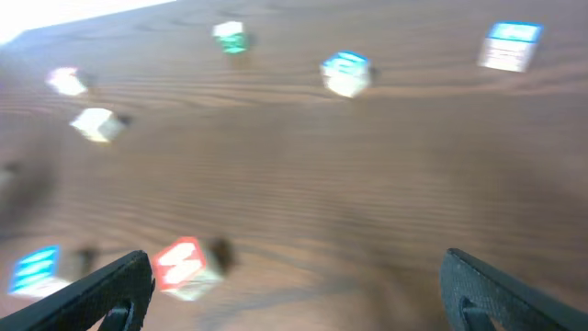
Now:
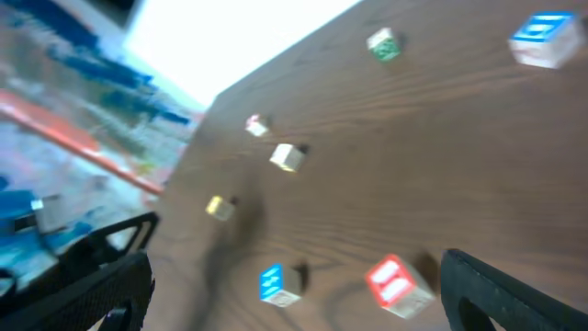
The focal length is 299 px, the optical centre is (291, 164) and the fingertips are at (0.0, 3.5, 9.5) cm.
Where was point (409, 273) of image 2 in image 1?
[204, 256]
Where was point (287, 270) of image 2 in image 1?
[66, 255]
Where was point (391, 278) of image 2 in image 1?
[182, 260]
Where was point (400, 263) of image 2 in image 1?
[196, 246]
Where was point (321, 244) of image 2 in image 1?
[117, 225]
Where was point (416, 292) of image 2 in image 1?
[204, 274]
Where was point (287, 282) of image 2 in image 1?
[61, 269]
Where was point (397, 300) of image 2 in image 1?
[183, 282]
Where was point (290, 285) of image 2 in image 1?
[66, 272]
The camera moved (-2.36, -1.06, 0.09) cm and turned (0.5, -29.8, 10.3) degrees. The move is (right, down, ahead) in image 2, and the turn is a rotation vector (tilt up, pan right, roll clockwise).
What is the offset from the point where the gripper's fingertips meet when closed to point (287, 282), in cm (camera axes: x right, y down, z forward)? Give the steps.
Same point in image 1: (61, 269)
Lens distortion: small, but the parallax is too slight for a reliable depth
Estimated depth: about 30.4 cm
Right of the camera = (x - centre x) * depth / focal length = (287 - 291) * 30.4 / 299 = -0.4 cm
Down from the camera = (y - centre y) * depth / focal length = (282 - 164) * 30.4 / 299 = 12.0 cm
Offset = (right, down, depth) - fingertips = (-0.4, 12.0, 30.4) - (0.0, 3.5, 9.5) = (-0.4, 8.5, 20.9) cm
Between the fingers? no
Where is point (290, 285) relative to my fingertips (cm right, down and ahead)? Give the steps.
Same point in image 1: (66, 272)
Lens distortion: small, but the parallax is too slight for a reliable depth
Estimated depth: about 30.5 cm
Right of the camera = (x - centre x) * depth / focal length = (290 - 291) * 30.5 / 299 = -0.1 cm
Down from the camera = (y - centre y) * depth / focal length = (285 - 164) * 30.5 / 299 = 12.3 cm
Offset = (right, down, depth) - fingertips = (-0.1, 12.3, 30.5) - (0.0, 3.5, 9.5) = (-0.1, 8.8, 21.0) cm
Between the fingers? no
